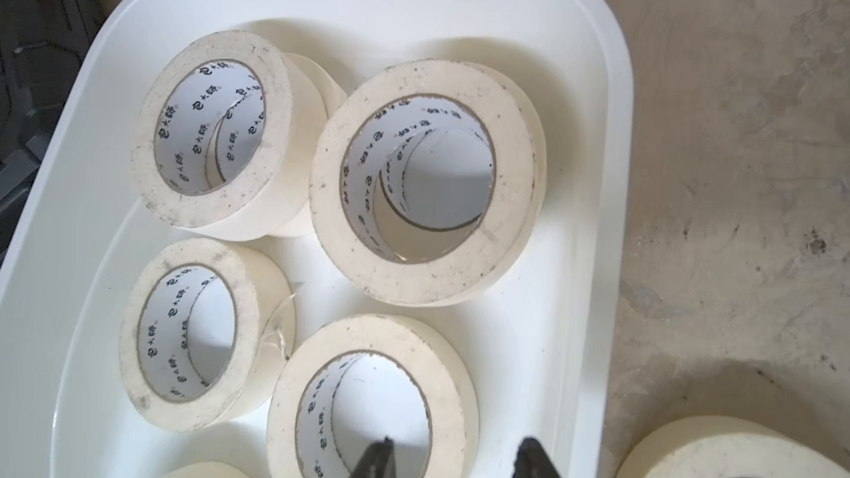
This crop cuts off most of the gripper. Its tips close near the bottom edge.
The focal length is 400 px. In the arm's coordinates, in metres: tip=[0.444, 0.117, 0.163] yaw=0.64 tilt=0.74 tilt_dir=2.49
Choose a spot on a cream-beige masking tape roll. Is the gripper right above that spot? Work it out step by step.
Cream-beige masking tape roll: pixel (703, 452)
Where the gripper would land: (514, 391)
Offset right in the picture: about 0.086 m
Offset up in the picture: about -0.018 m
Picture right, in the arm's axes = (cos(yaw), sin(yaw)) = (cos(0.64), sin(0.64)) = (0.802, 0.597)
Picture up, in the arm's axes = (-sin(yaw), cos(yaw)) = (-0.597, 0.802)
Move = offset right * picture right + offset up * picture up = 0.086 * (0.802, 0.597) + (-0.018) * (-0.597, 0.802) = (0.080, 0.037) m
New position = tip + move = (0.444, 0.117) + (0.080, 0.037) = (0.524, 0.154) m
Length of the move = sqrt(0.080^2 + 0.037^2) = 0.088 m
Lined up (within 0.02 m)? 0.088 >= 0.02, so no
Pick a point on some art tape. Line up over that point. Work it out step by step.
Art tape: pixel (232, 115)
Where the gripper would land: (514, 391)
Offset right in the picture: about -0.190 m
Offset up in the picture: about 0.172 m
Picture right, in the arm's axes = (cos(yaw), sin(yaw)) = (cos(0.64), sin(0.64)) = (0.802, 0.597)
Picture up, in the arm's axes = (-sin(yaw), cos(yaw)) = (-0.597, 0.802)
Move = offset right * picture right + offset up * picture up = -0.190 * (0.802, 0.597) + 0.172 * (-0.597, 0.802) = (-0.255, 0.025) m
New position = tip + move = (0.444, 0.117) + (-0.255, 0.025) = (0.189, 0.142) m
Length of the move = sqrt((-0.255)^2 + 0.025^2) = 0.256 m
Lined up to begin with (within 0.02 m)? 0.256 >= 0.02, so no
